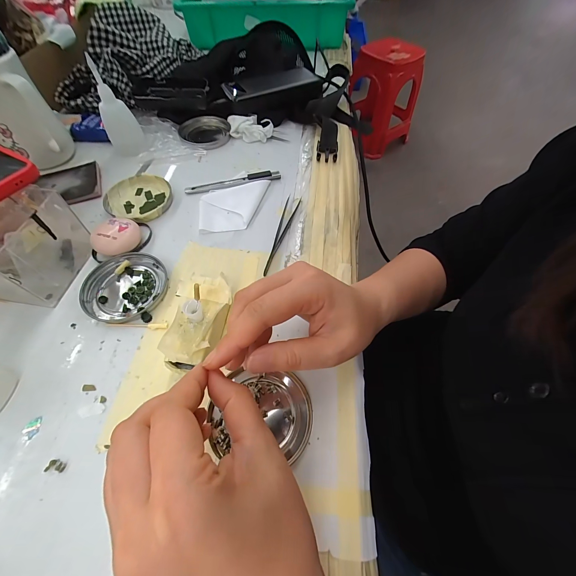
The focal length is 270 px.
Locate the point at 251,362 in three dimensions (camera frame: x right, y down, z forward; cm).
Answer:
(-2.2, 4.4, 16.0)

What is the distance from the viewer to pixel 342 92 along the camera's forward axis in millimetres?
452

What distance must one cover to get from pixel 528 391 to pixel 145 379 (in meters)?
0.284

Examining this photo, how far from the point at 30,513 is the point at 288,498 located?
0.624 feet

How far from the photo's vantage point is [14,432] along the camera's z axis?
0.676ft

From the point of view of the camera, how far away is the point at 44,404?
217 millimetres

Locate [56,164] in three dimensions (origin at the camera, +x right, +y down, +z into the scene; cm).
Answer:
(-31.3, -16.7, 36.4)

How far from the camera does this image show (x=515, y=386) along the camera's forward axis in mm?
186

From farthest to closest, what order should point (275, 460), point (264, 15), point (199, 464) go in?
point (264, 15) → point (275, 460) → point (199, 464)

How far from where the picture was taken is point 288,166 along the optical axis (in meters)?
0.385

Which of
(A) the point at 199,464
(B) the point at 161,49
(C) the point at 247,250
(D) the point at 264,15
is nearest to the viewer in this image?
(A) the point at 199,464

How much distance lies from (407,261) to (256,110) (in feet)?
1.072

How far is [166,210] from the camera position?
0.331 meters

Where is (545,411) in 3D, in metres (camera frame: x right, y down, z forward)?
(0.154, 0.074, 0.161)

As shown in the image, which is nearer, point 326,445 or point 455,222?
point 326,445

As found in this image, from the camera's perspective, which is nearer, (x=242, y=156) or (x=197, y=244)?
(x=197, y=244)

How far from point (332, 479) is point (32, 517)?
0.668 ft

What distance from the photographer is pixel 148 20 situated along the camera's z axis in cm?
48.3

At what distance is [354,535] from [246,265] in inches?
9.43

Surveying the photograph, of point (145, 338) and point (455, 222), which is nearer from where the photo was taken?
point (145, 338)

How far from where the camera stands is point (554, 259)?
169 millimetres

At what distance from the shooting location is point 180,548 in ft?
0.295

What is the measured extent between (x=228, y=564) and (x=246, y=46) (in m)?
0.644
